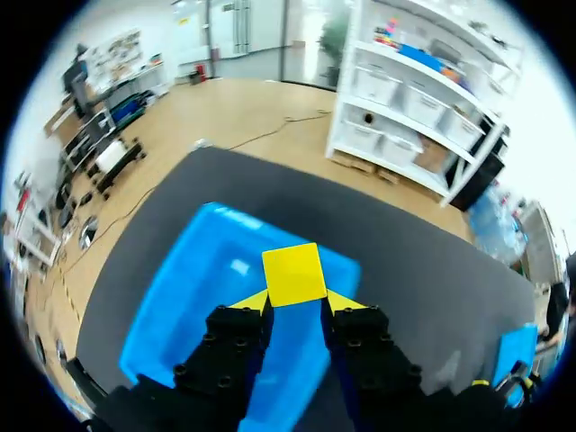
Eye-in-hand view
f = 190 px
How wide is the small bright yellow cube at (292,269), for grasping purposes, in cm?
3.3 cm

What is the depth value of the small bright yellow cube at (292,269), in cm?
Around 10.8 cm.

